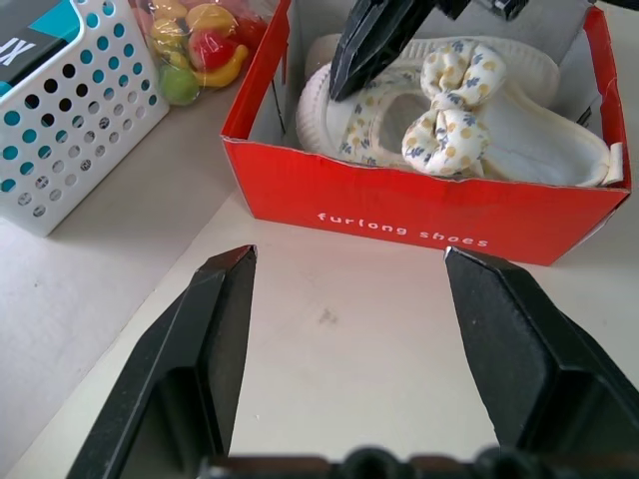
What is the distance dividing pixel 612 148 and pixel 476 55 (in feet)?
0.270

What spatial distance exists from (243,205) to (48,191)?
0.421 ft

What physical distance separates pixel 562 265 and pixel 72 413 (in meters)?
0.306

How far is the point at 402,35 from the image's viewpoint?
0.676ft

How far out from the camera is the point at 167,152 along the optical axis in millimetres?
311

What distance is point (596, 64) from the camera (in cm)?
23.1

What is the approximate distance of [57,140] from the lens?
25.0cm

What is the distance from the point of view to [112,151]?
29.3 centimetres

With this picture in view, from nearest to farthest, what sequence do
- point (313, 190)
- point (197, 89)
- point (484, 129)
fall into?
point (484, 129)
point (313, 190)
point (197, 89)

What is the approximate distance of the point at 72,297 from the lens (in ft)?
0.841

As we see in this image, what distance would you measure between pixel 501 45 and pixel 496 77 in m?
0.084

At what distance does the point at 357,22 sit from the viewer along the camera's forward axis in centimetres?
20.9

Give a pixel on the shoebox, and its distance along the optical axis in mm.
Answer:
(430, 206), 214 mm

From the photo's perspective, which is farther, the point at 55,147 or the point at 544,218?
the point at 55,147

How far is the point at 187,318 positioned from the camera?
68 mm

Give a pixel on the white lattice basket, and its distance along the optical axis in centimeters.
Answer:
[59, 120], 24.5 centimeters

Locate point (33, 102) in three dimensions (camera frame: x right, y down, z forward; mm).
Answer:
(-165, -80, 226)

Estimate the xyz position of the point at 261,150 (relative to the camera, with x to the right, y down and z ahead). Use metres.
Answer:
(-0.030, -0.047, 0.204)

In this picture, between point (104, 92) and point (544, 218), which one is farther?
point (104, 92)
